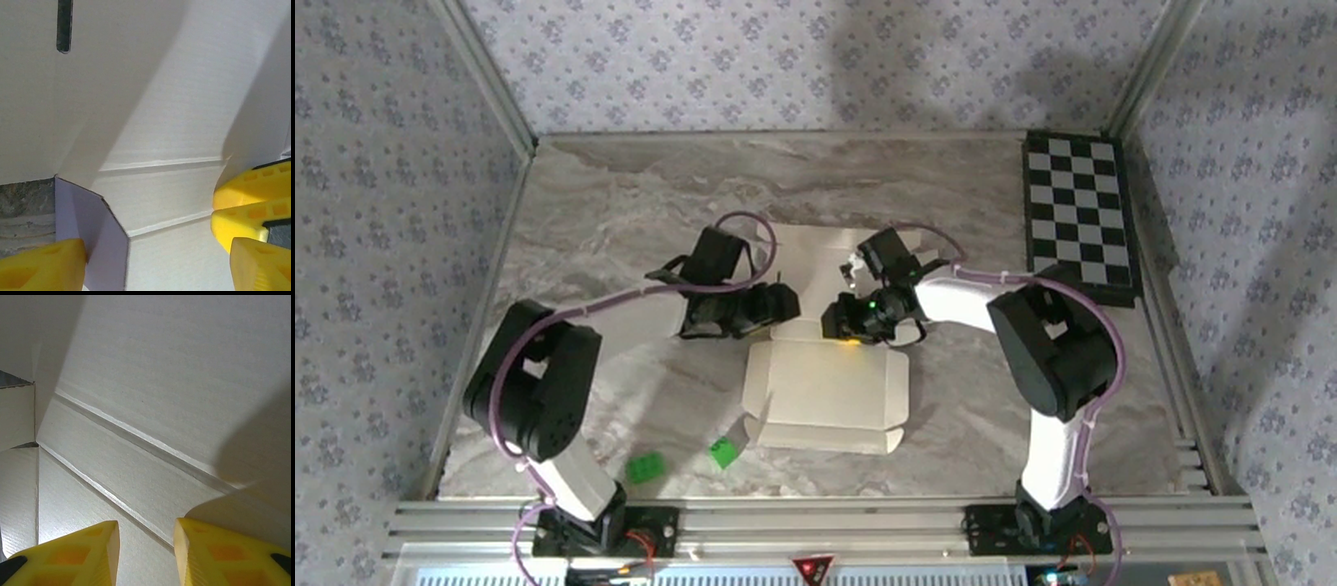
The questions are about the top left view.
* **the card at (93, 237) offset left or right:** 1 inch left
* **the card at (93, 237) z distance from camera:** 4 inches
